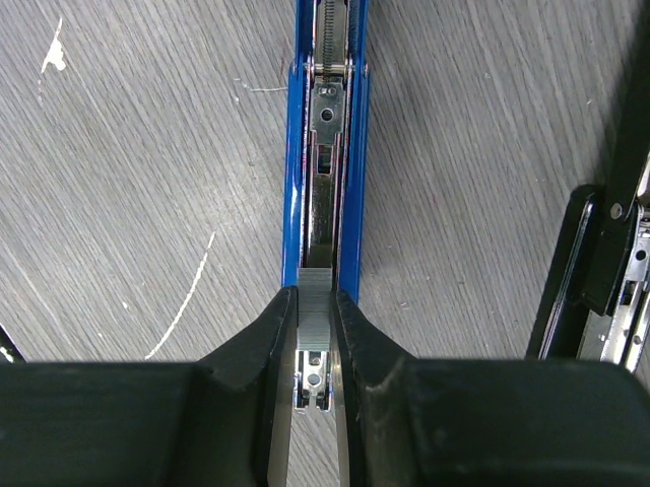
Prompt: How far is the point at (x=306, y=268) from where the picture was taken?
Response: Close to 14.8 centimeters.

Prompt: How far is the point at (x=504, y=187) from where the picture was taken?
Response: Close to 16.9 centimeters.

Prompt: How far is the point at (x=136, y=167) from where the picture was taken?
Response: Close to 17.4 centimeters.

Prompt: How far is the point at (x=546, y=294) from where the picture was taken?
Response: Close to 18.1 centimeters.

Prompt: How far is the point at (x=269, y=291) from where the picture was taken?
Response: Close to 18.9 centimeters.

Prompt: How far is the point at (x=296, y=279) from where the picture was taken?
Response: Close to 15.4 centimeters.

